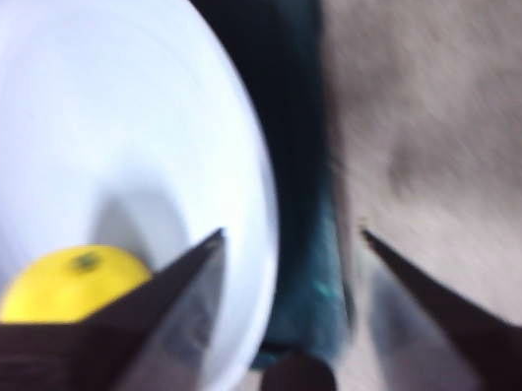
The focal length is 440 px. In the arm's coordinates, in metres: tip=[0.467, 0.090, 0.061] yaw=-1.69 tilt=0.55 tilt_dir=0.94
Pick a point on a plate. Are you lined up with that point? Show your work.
Plate: pixel (116, 135)
Where the gripper would land: (344, 226)
Offset right in the picture ≈ -0.101 m
Offset up in the picture ≈ 0.028 m
Picture right, in the arm's axes = (cos(yaw), sin(yaw)) = (cos(-1.69), sin(-1.69)) = (-0.119, -0.993)
Picture up, in the arm's axes = (-sin(yaw), cos(yaw)) = (0.993, -0.119)
Move = offset right × picture right + offset up × picture up = -0.101 × (-0.119, -0.993) + 0.028 × (0.993, -0.119) = (0.040, 0.097) m
Goal = tip + move = (0.467, 0.090) + (0.040, 0.097) = (0.507, 0.187) m
Distance to move = √(0.040² + 0.097²) = 0.105 m
Lined up (within 0.02 m)? 0.105 ≥ 0.02, so no
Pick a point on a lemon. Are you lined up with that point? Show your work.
Lemon: pixel (70, 283)
Where the gripper would land: (344, 226)
Offset right in the picture ≈ -0.084 m
Offset up in the picture ≈ -0.021 m
Picture right, in the arm's axes = (cos(yaw), sin(yaw)) = (cos(-1.69), sin(-1.69)) = (-0.119, -0.993)
Picture up, in the arm's axes = (-sin(yaw), cos(yaw)) = (0.993, -0.119)
Move = offset right × picture right + offset up × picture up = -0.084 × (-0.119, -0.993) + (-0.021) × (0.993, -0.119) = (-0.011, 0.086) m
Goal = tip + move = (0.467, 0.090) + (-0.011, 0.086) = (0.456, 0.176) m
Distance to move = √((-0.011)² + 0.086²) = 0.087 m
Lined up (within 0.02 m)? 0.087 ≥ 0.02, so no
